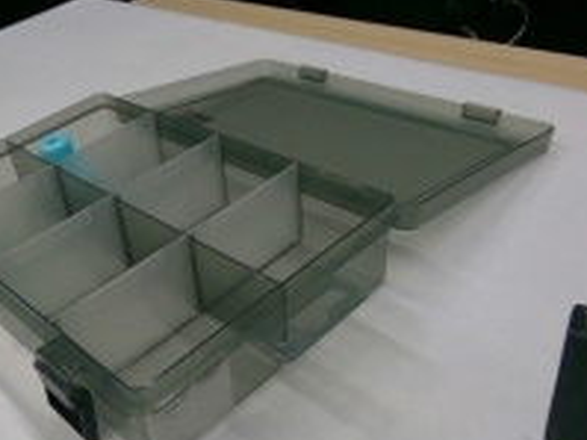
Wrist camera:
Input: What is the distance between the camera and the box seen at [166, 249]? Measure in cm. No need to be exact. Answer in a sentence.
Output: It's about 24 cm away.
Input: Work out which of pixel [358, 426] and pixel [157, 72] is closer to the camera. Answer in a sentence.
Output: It looks like pixel [358, 426] is nearer.
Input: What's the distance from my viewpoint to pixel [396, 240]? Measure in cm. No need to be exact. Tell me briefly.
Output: Maybe 30 cm.
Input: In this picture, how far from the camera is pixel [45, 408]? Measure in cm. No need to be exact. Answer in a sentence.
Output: It's about 22 cm away.
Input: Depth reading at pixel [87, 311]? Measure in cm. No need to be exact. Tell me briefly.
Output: 21 cm from the camera.
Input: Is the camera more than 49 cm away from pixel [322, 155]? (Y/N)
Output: N
